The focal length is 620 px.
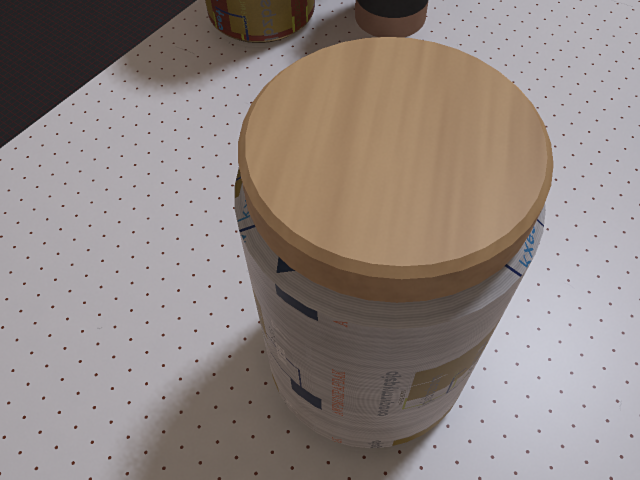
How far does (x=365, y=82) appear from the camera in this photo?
160 millimetres

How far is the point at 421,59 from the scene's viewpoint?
0.537 feet

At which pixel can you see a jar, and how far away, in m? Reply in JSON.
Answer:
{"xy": [386, 228], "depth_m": 0.135}

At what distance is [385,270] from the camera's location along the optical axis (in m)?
0.131

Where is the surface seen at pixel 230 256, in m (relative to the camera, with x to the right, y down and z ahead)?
(-0.042, 0.008, 0.291)

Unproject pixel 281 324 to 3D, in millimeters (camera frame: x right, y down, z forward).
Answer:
(-11, 23, 171)

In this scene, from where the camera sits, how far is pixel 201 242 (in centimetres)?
29.5

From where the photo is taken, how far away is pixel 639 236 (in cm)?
29.3

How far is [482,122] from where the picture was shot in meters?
0.152

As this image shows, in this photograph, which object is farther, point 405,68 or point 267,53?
point 267,53

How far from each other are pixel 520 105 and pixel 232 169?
0.622 ft

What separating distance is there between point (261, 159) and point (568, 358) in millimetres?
179

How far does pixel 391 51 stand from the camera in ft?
0.543

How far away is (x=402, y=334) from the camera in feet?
0.483

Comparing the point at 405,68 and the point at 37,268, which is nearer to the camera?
the point at 405,68

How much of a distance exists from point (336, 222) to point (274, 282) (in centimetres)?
2.5

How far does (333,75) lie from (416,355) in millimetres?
75

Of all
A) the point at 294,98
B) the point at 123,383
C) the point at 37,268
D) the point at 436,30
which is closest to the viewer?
the point at 294,98
